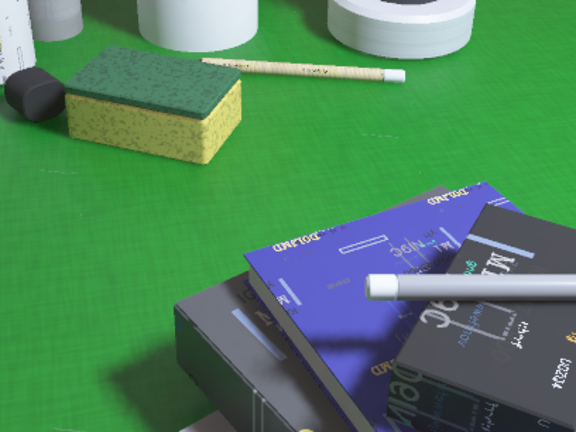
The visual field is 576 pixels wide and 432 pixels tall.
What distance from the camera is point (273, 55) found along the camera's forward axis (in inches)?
25.37

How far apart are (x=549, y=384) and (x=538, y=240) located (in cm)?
7.2

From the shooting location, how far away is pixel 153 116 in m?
0.516

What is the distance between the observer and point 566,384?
0.272 meters

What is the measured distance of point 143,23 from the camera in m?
0.655

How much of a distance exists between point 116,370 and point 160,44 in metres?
0.317

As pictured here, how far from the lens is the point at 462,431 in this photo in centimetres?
28.0

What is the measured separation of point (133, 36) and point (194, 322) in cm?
36.6

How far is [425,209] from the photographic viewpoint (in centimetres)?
38.8

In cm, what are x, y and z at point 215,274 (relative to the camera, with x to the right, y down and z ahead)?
(-3.5, 2.9, 44.8)

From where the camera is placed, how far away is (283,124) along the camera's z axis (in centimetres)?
56.6

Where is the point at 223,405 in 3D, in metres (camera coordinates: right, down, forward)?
(-0.024, 0.072, 0.351)

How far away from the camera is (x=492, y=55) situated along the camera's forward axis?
2.147ft
